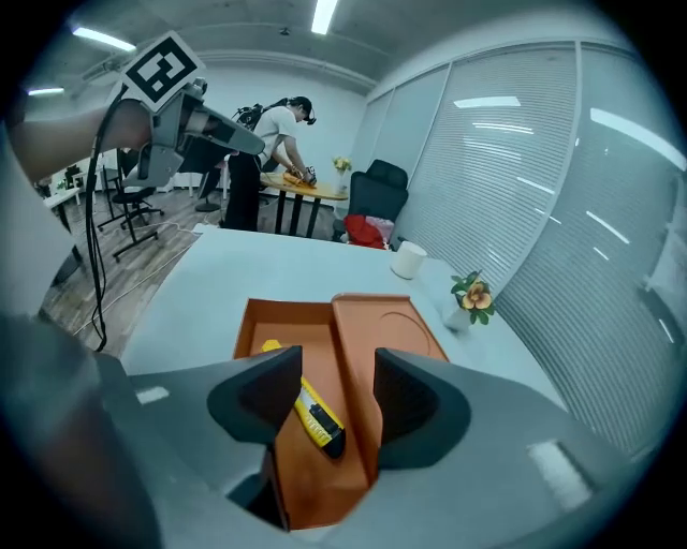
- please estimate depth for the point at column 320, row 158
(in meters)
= 2.75
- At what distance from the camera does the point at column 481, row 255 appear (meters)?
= 0.71
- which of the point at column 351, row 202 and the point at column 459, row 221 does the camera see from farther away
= point at column 351, row 202
